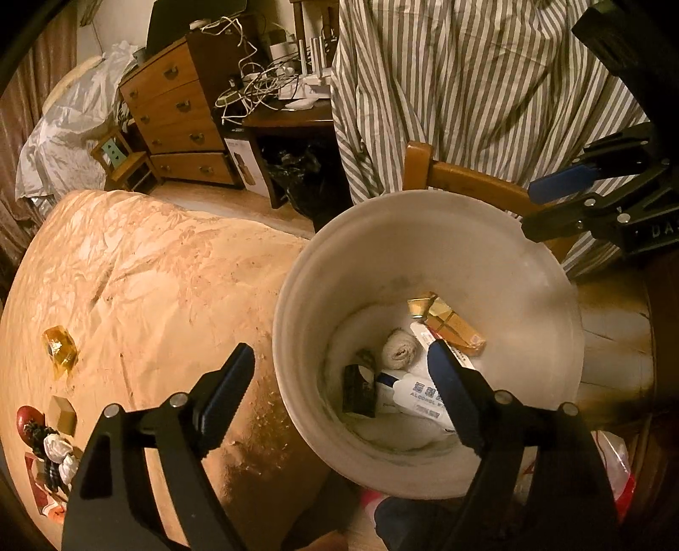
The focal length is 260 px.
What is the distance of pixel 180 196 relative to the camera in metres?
1.338

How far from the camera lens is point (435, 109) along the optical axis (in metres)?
0.534

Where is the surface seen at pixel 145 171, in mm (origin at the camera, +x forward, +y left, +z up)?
(1348, 1442, 785)

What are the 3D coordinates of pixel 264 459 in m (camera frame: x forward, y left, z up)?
(0.178, 0.069, -0.157)

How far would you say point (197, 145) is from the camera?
106.3 cm

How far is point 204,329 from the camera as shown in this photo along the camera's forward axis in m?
0.214

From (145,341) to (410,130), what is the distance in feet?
2.339

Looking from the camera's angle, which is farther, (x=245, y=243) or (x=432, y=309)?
(x=432, y=309)

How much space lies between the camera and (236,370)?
0.089 metres

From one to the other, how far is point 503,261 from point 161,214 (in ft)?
1.560

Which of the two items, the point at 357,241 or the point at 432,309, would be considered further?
the point at 432,309

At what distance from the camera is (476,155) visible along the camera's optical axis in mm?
617

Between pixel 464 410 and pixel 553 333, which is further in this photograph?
pixel 553 333

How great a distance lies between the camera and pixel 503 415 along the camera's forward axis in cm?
6.0

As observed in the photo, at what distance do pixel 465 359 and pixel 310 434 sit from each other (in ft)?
0.879

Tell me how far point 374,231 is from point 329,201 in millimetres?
656

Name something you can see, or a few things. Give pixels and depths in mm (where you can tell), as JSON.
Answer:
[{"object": "tan-quilted bed", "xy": [140, 271], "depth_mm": 256}, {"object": "big white plastic bin", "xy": [429, 221], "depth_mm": 295}, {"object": "amber wrapper", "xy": [60, 350]}]

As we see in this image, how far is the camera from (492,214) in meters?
0.257
